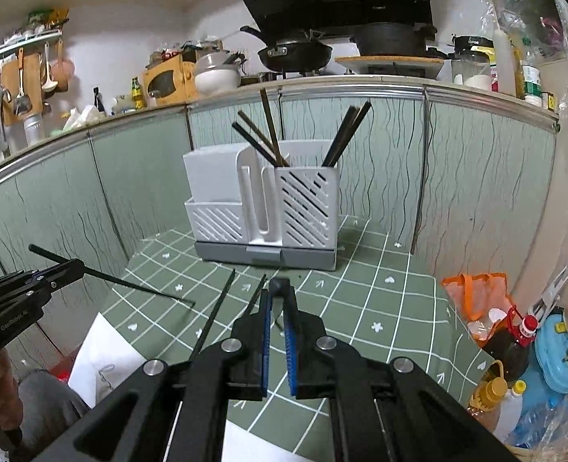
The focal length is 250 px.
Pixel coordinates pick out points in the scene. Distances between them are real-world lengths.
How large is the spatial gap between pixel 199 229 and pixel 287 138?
50.9 cm

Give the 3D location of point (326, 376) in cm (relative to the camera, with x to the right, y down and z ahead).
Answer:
(1.4, 4.6, 6.9)

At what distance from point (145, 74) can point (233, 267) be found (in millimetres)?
1450

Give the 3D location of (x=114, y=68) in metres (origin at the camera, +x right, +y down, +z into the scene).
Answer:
(-0.961, -0.950, 0.957)

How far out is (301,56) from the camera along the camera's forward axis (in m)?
0.819

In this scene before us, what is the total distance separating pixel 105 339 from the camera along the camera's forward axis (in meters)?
0.263

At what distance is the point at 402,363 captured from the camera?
0.066m

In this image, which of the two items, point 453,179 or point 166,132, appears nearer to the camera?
point 453,179

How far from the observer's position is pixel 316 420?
0.182 meters

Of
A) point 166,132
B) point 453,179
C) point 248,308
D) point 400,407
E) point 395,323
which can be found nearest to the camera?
point 400,407

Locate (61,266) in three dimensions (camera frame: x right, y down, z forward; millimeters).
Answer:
(-191, 29, 149)

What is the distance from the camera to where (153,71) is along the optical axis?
1.087 meters

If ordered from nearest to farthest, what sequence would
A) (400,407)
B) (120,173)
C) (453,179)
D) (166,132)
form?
(400,407) → (453,179) → (120,173) → (166,132)

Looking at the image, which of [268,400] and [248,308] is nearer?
[268,400]

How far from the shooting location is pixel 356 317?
11.51 inches

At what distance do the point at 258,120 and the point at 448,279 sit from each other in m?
0.776

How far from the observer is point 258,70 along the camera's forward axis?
3.823ft

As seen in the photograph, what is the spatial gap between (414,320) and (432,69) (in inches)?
35.99

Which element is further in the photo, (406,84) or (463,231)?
(463,231)

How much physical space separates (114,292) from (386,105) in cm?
77.0

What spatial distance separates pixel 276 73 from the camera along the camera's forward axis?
38.82 inches

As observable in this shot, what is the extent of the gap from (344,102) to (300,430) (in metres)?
0.738

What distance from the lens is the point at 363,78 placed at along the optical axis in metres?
0.577
